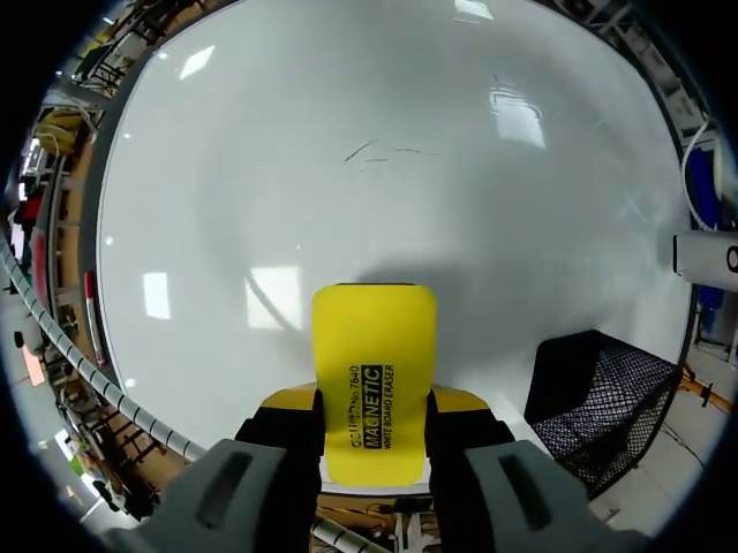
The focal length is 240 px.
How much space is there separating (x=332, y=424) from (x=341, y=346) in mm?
35

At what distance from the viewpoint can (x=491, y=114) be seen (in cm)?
12.4

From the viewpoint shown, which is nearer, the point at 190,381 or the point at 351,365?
the point at 351,365

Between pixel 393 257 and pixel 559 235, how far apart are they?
0.119 meters

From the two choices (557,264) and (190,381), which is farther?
(190,381)

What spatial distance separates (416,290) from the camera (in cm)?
8.7

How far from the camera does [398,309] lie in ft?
0.284

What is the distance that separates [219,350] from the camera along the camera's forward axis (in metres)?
0.149

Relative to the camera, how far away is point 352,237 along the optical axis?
0.137 metres

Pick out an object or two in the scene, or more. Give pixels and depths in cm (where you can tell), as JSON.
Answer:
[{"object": "mesh holder", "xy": [601, 403]}, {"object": "eraser", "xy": [373, 368], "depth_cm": 8.6}]

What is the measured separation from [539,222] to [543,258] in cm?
2.4

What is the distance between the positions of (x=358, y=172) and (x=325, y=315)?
0.090m

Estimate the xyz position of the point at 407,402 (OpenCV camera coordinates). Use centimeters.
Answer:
(1.3, 4.7, 8.6)

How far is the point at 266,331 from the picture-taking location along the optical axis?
0.145m

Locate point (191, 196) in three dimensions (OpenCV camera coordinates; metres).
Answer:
(-0.139, -0.065, 0.137)

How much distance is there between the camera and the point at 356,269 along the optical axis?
0.139 metres

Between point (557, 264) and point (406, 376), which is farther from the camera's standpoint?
point (557, 264)

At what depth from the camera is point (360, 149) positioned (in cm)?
13.1
